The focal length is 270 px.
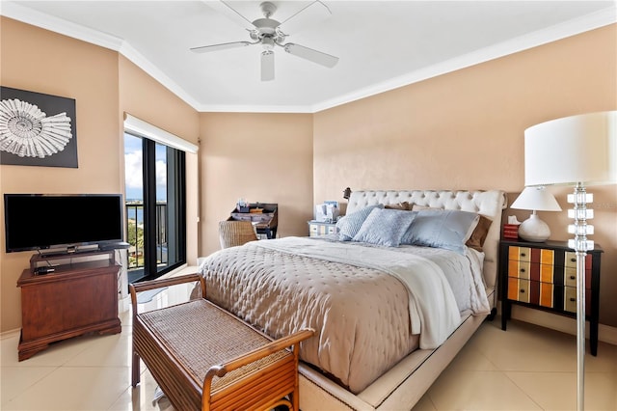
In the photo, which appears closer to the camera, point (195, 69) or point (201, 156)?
point (195, 69)

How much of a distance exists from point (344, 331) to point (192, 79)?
3781 millimetres

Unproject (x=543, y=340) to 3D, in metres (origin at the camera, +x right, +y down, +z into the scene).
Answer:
(2.04, 1.17, 2.39)

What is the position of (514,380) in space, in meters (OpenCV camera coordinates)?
(1.39, 1.18, 1.86)

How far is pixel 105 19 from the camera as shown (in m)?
2.46

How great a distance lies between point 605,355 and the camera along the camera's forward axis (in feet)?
6.99

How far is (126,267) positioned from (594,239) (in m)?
4.57

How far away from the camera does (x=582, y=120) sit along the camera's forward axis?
3.69ft

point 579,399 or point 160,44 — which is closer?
point 579,399

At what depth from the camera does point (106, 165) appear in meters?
2.80

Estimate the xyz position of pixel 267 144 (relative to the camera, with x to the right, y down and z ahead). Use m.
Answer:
(-0.73, -1.08, 4.86)

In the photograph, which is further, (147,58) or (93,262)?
(147,58)

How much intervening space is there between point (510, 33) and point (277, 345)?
3371mm

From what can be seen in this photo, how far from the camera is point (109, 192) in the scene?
2.83 meters

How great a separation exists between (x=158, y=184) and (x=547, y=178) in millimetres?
4404

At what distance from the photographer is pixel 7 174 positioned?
7.52 feet

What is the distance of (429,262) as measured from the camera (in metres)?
1.89

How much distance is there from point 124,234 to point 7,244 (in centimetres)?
85

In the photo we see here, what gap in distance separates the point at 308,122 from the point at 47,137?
136 inches

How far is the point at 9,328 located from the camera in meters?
2.35

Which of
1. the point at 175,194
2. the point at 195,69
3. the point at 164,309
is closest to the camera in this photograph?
the point at 164,309

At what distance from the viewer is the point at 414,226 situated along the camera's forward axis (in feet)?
8.91

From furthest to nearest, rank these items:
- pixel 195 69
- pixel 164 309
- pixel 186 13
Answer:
pixel 195 69 > pixel 186 13 > pixel 164 309
